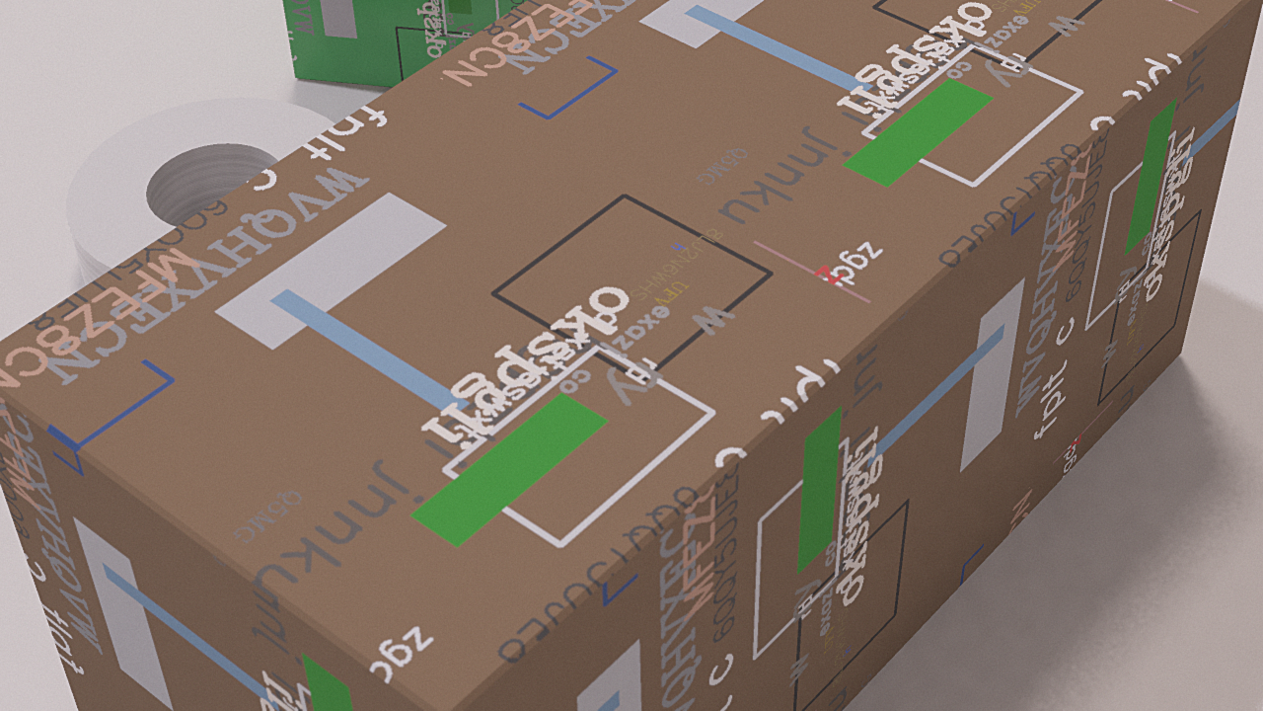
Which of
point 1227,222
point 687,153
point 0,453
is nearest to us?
point 0,453

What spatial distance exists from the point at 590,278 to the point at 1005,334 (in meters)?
0.080

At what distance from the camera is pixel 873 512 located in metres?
0.345

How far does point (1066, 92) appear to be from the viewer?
1.167 ft

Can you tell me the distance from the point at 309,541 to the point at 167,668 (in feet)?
0.182

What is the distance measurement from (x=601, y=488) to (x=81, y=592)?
0.321ft

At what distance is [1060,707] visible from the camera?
14.91 inches

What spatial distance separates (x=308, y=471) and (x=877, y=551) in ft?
0.363

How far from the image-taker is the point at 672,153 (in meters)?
0.345

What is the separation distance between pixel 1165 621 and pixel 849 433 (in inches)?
4.23

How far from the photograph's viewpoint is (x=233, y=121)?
48.3cm

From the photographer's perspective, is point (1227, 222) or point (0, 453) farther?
point (1227, 222)

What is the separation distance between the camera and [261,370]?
30.9 cm

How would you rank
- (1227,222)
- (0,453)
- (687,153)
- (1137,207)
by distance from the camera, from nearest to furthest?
(0,453)
(687,153)
(1137,207)
(1227,222)

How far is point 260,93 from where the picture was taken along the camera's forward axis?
1.717ft

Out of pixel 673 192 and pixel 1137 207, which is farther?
pixel 1137 207

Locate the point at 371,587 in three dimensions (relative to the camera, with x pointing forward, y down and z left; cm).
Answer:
(27.7, 3.2, 3.6)

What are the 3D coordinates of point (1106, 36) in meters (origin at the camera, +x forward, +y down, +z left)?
(0.368, -0.058, -0.086)

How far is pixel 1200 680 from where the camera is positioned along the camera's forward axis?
383mm

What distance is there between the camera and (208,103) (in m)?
0.489

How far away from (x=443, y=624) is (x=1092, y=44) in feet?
0.560

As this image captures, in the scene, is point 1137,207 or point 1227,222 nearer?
point 1137,207

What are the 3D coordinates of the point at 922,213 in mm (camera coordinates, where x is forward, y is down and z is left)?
(333, -23, -48)
